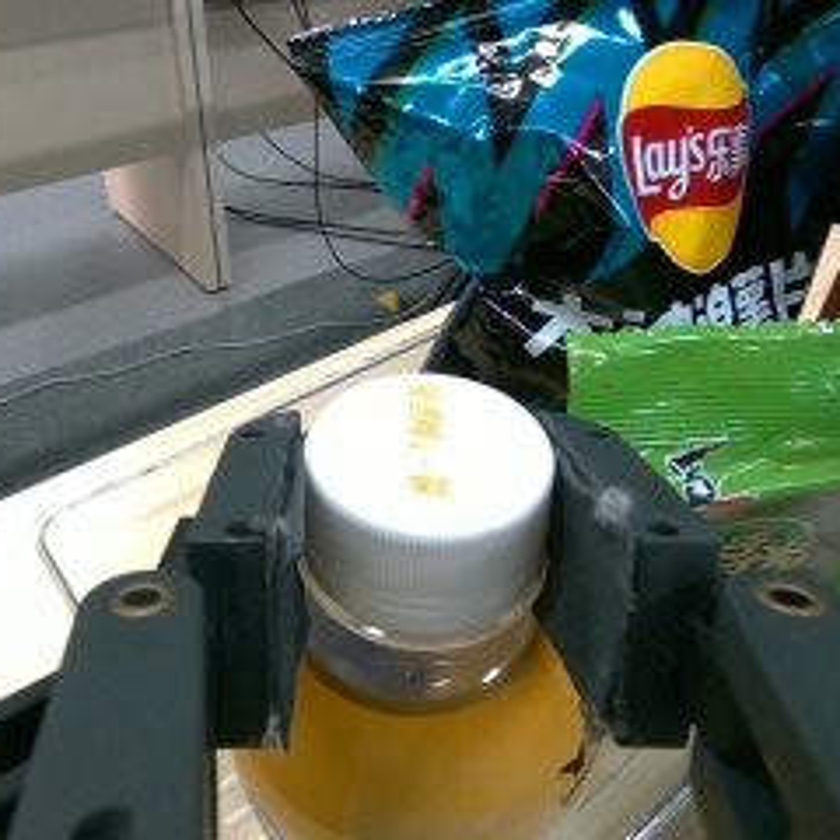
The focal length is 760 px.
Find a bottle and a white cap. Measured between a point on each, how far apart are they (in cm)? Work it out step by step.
Bottle: pixel (435, 729), depth ≈ 8.8 cm
White cap: pixel (467, 463), depth ≈ 8.9 cm
Difference in the image plane ≈ 3.1 cm
Depth difference = 8.9 − 8.8 = 0.1 cm
Distance = √(difference in the image plane² + depth difference²) = √(3.1² + 0.1²) = 3.1 cm
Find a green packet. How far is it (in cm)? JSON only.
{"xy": [834, 428], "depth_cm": 14.7}
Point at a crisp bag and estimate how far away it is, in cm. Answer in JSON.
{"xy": [596, 138], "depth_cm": 17.4}
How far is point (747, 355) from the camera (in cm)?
14.1
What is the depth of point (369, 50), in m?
0.18
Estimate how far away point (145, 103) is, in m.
1.40
